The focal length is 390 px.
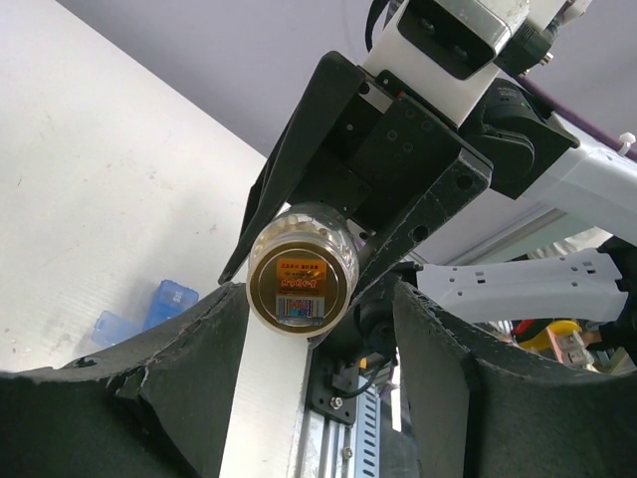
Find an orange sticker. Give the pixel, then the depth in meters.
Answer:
[302,284], 0.145 meters

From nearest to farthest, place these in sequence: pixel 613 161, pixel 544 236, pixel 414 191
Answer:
pixel 414 191
pixel 613 161
pixel 544 236

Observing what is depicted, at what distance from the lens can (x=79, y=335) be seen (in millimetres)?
323

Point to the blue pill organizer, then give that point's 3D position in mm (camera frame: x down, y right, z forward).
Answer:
(164,304), at (57, -144, 363)

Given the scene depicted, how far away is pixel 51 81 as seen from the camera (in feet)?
1.442

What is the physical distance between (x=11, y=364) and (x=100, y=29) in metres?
0.505

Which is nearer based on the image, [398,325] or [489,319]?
[398,325]

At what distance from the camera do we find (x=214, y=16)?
54.5 centimetres

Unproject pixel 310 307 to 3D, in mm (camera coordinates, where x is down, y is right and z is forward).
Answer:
(24, -3, 147)

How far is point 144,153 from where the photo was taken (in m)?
0.473

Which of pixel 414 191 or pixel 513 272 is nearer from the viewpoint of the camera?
pixel 414 191

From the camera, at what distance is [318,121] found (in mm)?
189

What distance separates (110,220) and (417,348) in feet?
1.246

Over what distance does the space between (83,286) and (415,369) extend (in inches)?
13.24

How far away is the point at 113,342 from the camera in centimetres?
31.3

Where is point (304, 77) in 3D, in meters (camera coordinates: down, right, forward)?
(-0.251, -0.023, 0.590)

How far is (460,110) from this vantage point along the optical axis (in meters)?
0.195

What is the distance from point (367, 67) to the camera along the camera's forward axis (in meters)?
0.197

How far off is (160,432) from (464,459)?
0.056 meters
